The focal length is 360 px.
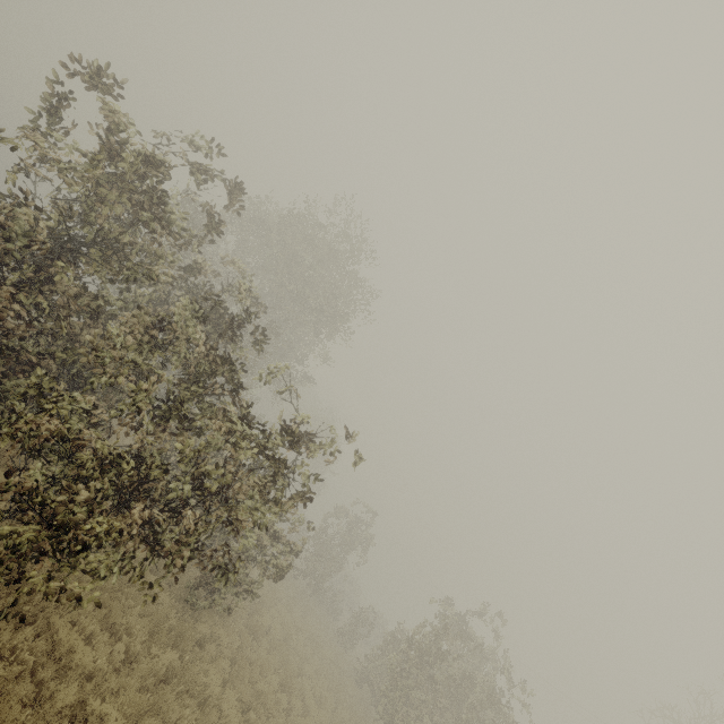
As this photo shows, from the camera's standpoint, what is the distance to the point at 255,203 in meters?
23.2

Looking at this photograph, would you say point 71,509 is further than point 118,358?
No

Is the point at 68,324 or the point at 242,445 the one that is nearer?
the point at 242,445

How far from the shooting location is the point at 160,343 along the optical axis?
21.8 ft

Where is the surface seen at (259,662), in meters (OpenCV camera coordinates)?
(-3.00, 8.81, 10.62)

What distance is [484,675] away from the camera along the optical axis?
16.0m

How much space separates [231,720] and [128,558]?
5185mm

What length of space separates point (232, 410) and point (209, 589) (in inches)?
304

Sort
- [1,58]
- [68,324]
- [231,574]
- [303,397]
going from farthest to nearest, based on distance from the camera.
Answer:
[1,58] > [303,397] > [68,324] > [231,574]

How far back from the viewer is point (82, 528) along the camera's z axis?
432 centimetres

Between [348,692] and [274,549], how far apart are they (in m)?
12.7

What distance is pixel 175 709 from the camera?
23.8 ft

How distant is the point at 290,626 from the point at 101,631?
12.0 meters

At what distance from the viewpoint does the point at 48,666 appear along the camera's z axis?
217 inches

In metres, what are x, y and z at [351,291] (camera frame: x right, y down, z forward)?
(-0.69, -4.53, 23.20)

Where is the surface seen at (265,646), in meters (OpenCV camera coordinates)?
(-3.46, 10.17, 12.94)

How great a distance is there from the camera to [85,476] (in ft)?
19.2

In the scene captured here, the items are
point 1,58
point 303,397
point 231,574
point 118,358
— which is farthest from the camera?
point 1,58

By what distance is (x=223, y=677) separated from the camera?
874cm

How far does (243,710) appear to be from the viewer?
9562 mm

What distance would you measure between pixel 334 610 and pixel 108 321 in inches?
1084

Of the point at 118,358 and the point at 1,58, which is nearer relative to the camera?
the point at 118,358

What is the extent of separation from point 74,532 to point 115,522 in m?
0.94
